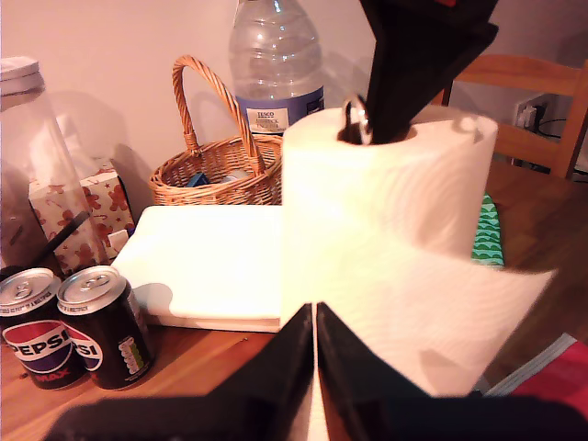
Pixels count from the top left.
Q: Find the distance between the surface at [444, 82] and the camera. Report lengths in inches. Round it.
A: ~7 in
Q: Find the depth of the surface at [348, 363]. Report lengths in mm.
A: ~92 mm
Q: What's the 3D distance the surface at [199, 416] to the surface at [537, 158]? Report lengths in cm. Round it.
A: ~91 cm
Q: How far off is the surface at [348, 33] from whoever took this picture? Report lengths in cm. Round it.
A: ~83 cm
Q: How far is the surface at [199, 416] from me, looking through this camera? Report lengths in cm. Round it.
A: ~6 cm
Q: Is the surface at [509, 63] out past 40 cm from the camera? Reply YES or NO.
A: YES
